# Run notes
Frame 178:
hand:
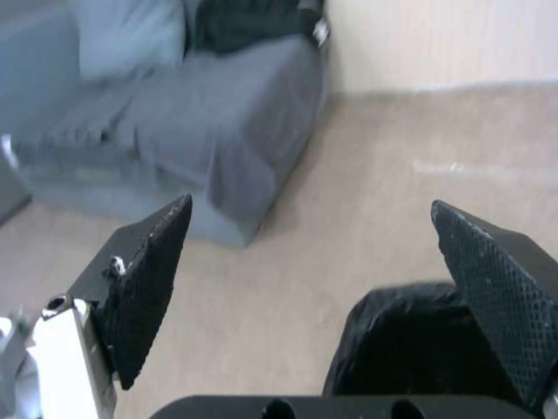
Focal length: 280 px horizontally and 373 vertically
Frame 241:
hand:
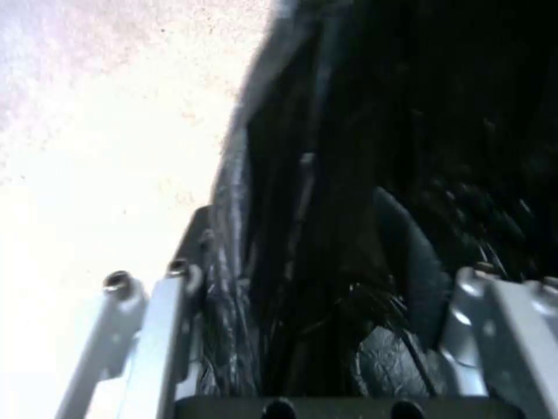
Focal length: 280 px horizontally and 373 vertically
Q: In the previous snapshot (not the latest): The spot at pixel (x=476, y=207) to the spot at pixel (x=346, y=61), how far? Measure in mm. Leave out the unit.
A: 688
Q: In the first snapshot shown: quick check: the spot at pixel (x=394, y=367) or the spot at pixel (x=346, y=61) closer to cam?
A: spot at pixel (x=394, y=367)
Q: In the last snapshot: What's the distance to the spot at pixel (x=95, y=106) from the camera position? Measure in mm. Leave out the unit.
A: 385
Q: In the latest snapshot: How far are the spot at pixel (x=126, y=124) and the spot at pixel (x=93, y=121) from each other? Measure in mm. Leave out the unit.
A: 46
